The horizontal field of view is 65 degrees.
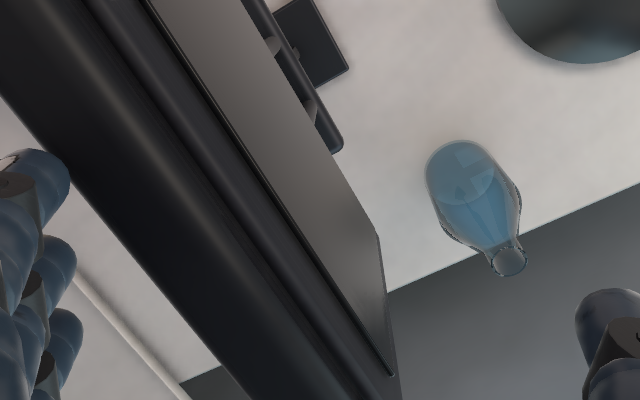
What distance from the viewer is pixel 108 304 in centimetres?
84.0

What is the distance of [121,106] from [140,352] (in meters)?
0.815

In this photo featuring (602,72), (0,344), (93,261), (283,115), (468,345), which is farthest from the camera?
(468,345)

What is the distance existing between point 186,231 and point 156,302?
747 mm

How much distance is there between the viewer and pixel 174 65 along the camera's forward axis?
0.154m

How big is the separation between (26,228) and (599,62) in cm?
70.0

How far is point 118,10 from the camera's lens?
136 millimetres

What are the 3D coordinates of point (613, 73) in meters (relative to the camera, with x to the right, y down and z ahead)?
(0.381, -0.164, 0.649)

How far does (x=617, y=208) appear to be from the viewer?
1279mm

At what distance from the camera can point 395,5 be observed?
0.627m

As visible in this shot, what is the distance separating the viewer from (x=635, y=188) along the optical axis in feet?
4.288

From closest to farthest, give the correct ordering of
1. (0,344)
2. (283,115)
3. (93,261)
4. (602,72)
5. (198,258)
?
(0,344)
(198,258)
(283,115)
(602,72)
(93,261)

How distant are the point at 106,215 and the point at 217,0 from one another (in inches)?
4.86

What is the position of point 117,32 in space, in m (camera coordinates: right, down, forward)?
(-0.055, -0.045, 0.135)

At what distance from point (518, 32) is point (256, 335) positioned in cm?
59.1

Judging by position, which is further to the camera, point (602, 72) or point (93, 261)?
point (93, 261)

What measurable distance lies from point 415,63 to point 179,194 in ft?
1.863

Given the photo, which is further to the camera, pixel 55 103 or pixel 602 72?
pixel 602 72

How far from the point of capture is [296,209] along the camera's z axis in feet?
0.610

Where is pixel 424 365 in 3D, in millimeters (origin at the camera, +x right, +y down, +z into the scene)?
(245, 388, 1174)

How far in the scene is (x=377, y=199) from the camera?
73.8cm

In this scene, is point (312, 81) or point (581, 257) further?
point (581, 257)

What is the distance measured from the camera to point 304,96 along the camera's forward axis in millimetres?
506
